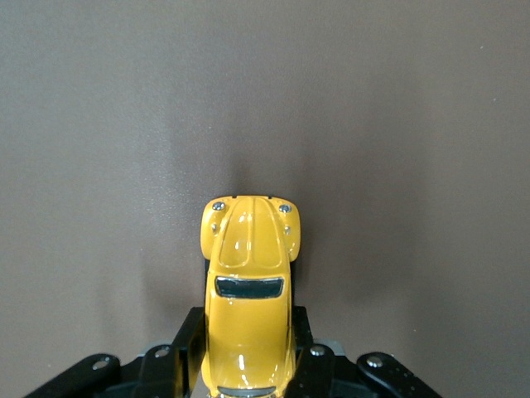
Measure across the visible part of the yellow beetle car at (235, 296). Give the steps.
Physical size ≈ 3.7 cm
Edge pixels: (205, 296), (291, 296)
Size in the image = 291 − 205 = 86 px
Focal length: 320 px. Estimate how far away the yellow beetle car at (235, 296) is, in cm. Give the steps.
Distance from the camera = focal length × physical size / size in the image = 320 × 3.7 / 86 = 13.8 cm
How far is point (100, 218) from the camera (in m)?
0.160
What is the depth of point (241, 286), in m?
0.137
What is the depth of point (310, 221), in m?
0.167
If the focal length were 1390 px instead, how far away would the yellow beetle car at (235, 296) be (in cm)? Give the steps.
Distance from the camera = focal length × physical size / size in the image = 1390 × 3.7 / 86 = 59.8 cm
